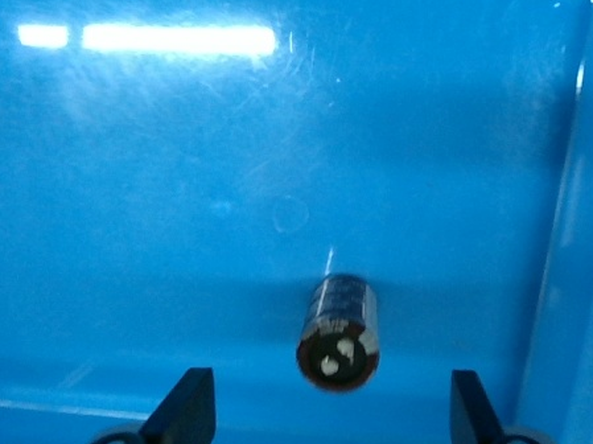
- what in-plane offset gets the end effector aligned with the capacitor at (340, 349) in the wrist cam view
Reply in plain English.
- The end effector points straight at the capacitor at (340, 349) after shifting 0.2 centimetres right and 1.2 centimetres up.
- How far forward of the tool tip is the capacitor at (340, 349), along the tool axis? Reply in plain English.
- For the fingertips to be even with the capacitor at (340, 349), the arm must advance 2.1 centimetres.
